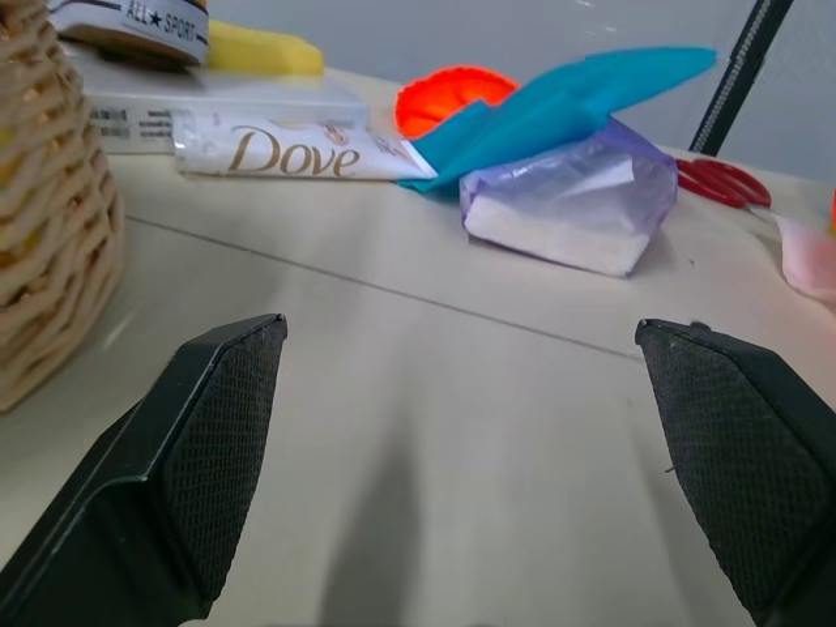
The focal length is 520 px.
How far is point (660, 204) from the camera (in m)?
0.26
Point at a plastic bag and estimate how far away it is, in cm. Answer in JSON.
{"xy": [574, 204], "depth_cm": 25.7}
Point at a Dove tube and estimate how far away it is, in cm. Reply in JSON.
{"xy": [294, 152], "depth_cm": 30.0}
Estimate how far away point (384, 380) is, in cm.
17.6
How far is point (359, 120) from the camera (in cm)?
36.2
